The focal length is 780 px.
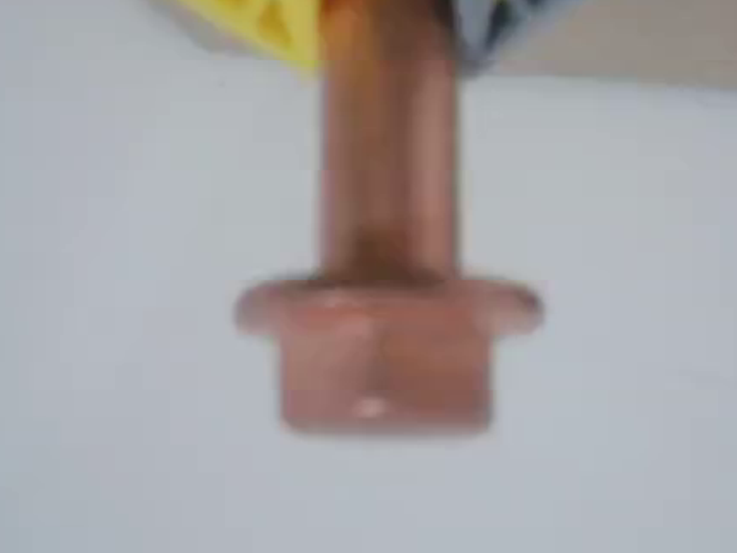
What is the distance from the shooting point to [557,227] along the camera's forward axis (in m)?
0.385

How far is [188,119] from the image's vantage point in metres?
0.373

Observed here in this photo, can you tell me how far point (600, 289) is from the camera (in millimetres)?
388

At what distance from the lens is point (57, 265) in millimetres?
393

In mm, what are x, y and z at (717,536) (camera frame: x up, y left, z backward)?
(-131, -176, -400)

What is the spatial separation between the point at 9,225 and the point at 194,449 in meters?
0.143

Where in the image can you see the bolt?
(389,157)

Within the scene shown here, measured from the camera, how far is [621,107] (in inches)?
14.63

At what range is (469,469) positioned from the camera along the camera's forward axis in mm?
403

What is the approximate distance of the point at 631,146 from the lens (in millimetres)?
375

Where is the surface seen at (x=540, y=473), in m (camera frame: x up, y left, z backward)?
(-0.099, -0.087, -0.402)

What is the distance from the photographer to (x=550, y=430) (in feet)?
1.311

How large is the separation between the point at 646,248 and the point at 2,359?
325 mm

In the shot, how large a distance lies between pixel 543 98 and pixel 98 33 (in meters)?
0.216

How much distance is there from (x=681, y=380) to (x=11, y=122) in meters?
0.354
